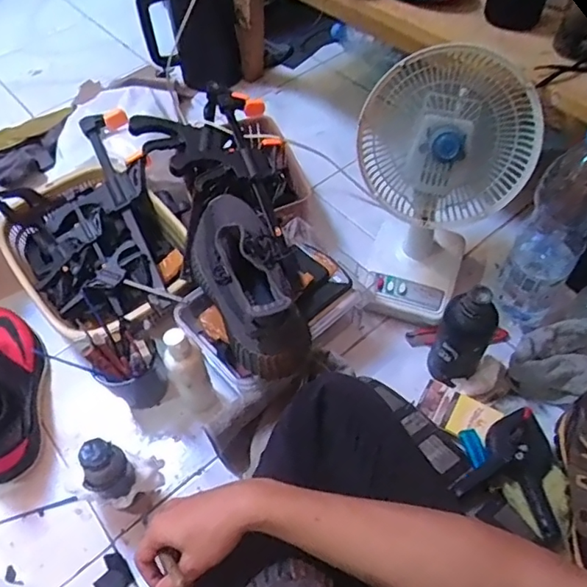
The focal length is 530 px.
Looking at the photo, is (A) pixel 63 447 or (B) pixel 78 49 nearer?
(A) pixel 63 447

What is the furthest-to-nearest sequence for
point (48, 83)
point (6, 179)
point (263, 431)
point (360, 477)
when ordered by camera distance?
point (48, 83)
point (6, 179)
point (263, 431)
point (360, 477)

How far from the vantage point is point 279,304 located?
23.49 inches

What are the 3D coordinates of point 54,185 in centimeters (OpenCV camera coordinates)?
(-40.9, -18.5, 90.7)

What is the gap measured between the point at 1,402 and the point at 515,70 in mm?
750

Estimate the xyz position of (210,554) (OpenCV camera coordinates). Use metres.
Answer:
(-0.073, 0.229, 0.466)

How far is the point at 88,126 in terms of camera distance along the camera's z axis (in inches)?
37.38

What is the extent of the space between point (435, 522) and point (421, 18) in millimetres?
657

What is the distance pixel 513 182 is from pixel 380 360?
320 millimetres

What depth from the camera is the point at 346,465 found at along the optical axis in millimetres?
510

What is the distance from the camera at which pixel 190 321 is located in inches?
33.26

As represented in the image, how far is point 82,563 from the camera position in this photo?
2.140ft

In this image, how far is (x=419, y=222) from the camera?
71.3 cm

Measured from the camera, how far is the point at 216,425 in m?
0.663

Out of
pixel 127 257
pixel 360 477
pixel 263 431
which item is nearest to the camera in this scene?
pixel 360 477

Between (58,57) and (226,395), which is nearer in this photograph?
(226,395)

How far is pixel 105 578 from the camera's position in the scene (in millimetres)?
635

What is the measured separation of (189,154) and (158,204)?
3.89 inches

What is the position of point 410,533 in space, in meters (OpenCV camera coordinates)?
(0.096, 0.198, 0.436)

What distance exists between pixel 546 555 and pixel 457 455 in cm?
23.2

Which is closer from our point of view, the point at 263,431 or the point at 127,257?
the point at 263,431

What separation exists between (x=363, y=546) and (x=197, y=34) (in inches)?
40.01

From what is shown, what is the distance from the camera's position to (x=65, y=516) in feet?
2.233
